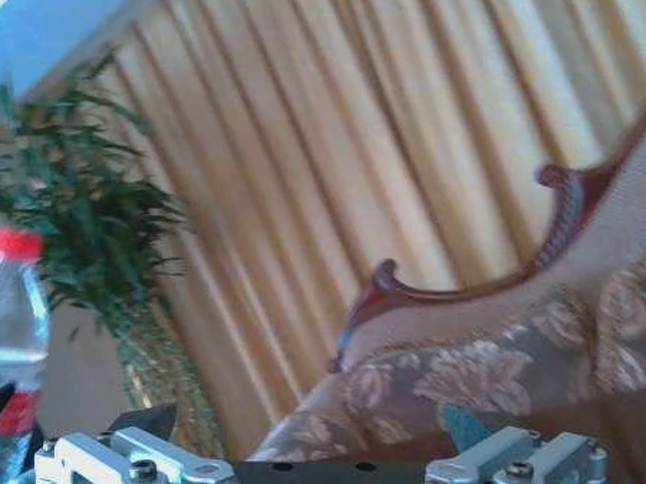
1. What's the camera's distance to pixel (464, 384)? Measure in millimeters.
1534mm
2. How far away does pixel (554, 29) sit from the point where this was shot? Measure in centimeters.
204.0cm
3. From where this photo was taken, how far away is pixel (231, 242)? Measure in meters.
2.697m
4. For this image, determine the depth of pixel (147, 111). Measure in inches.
107.6in
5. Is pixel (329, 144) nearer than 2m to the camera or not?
No
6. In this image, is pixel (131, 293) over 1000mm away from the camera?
Yes
